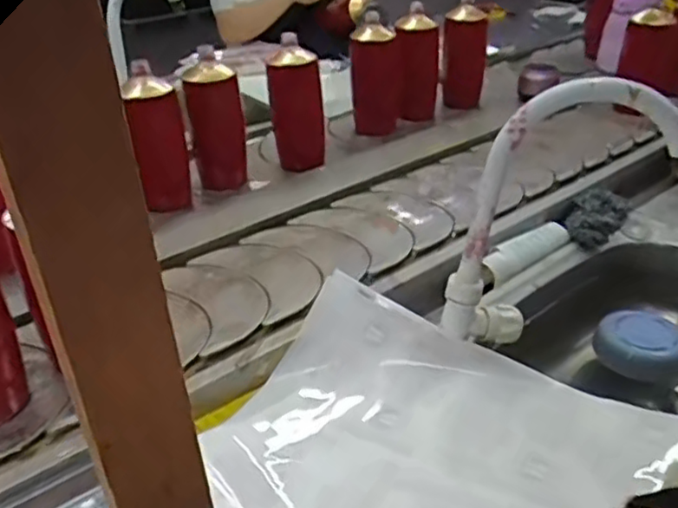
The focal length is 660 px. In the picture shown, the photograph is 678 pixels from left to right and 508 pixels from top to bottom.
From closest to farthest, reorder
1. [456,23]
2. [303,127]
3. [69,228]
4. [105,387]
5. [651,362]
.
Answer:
1. [69,228]
2. [105,387]
3. [651,362]
4. [303,127]
5. [456,23]

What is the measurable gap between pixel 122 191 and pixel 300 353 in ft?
1.49

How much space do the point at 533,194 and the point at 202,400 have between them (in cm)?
58.7

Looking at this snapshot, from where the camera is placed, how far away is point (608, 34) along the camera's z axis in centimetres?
142.5

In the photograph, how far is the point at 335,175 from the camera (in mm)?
1043

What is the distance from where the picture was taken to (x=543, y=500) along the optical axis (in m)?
0.52

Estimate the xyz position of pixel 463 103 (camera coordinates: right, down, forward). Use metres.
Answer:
(0.249, -0.301, 1.316)

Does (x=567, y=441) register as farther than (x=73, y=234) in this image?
Yes

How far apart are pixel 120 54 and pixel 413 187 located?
1.769 feet

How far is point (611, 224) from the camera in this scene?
87.0cm

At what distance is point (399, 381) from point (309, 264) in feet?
0.75

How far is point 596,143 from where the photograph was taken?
1.17 metres

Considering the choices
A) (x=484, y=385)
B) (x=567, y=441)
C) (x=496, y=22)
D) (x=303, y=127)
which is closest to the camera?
(x=567, y=441)

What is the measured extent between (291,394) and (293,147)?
1.640 feet

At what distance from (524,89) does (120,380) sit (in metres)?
1.21

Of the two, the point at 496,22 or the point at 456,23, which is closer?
the point at 456,23

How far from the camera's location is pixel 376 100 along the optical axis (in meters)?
1.22

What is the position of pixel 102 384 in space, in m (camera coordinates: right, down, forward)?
(-0.085, 0.047, 0.237)

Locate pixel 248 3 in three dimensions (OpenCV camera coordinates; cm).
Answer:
(-23.2, -64.0, 168.2)

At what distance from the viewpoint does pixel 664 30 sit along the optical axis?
1.33 metres

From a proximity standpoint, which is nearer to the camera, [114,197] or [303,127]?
[114,197]

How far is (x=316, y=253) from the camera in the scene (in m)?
0.84

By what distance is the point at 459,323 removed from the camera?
66.4 centimetres
